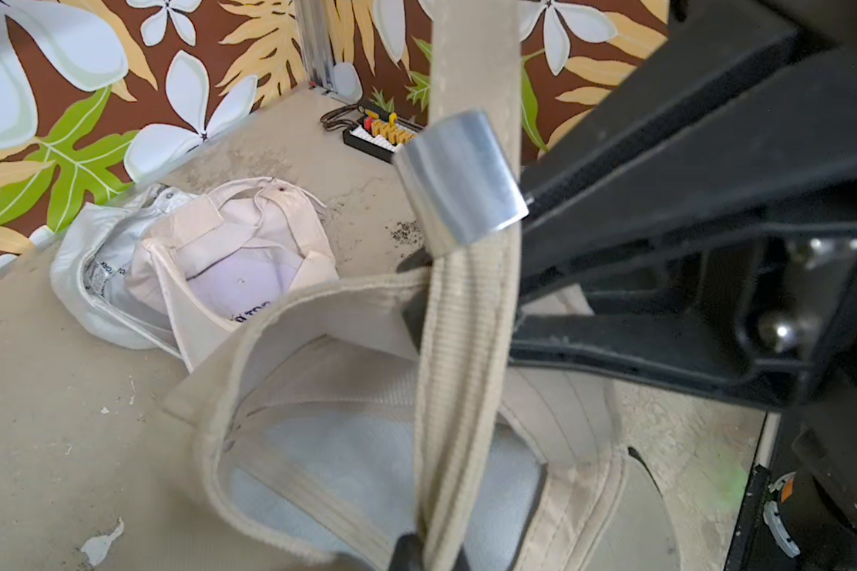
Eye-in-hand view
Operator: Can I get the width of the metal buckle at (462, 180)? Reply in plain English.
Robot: To fit around the metal buckle at (462, 180), the fingers should spread 18 mm.
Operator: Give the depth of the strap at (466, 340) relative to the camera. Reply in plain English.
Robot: The z-distance from the camera to the strap at (466, 340) is 87 mm.
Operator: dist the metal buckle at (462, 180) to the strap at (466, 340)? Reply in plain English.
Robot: Going straight from the metal buckle at (462, 180) to the strap at (466, 340) covers 25 mm.
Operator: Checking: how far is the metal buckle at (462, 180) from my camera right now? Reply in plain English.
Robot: Relative to the camera, the metal buckle at (462, 180) sits at a depth of 88 mm.
